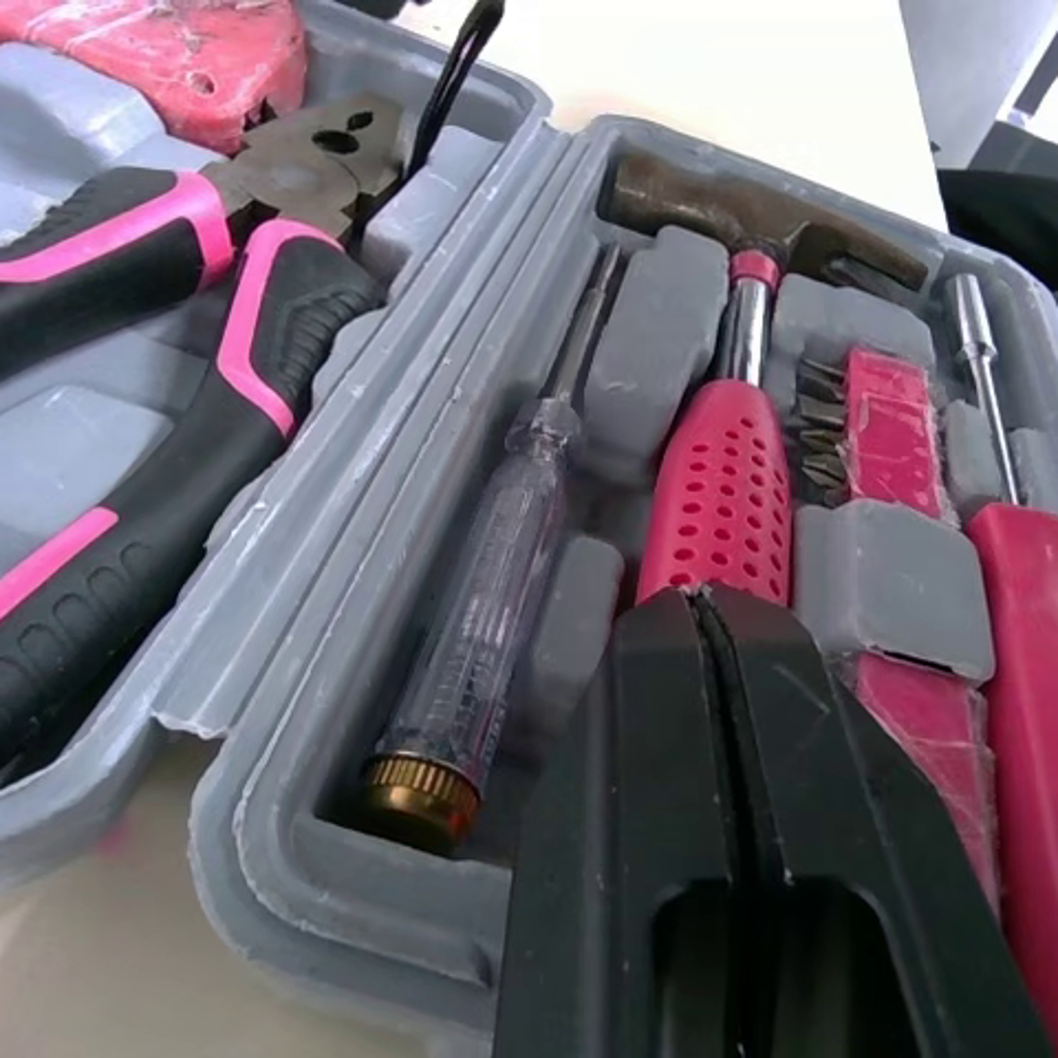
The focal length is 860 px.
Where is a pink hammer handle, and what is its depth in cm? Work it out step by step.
Position in the image: (724, 477)
Endpoints: (652, 490), (789, 493)
Size in pixels = sqrt((789 - 652)**2 + (493 - 490)**2) = 137 px
True size ~ 2.1 cm
Depth = focal length * true size / size in pixels = 860 * 2.1 / 137 = 13.2 cm
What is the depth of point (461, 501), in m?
0.116
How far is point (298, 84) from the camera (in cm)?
18.2
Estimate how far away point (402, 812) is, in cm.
8.7
